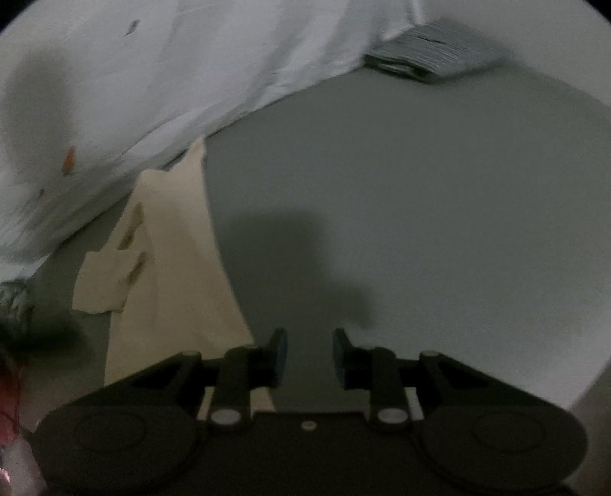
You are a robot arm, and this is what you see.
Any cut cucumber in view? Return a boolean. false
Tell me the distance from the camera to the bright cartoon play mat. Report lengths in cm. I'd need a view that shows the bright cartoon play mat, and this one doesn't.
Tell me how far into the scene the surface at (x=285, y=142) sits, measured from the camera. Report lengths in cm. That's 40.2 cm.
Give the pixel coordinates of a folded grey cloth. (x=427, y=53)
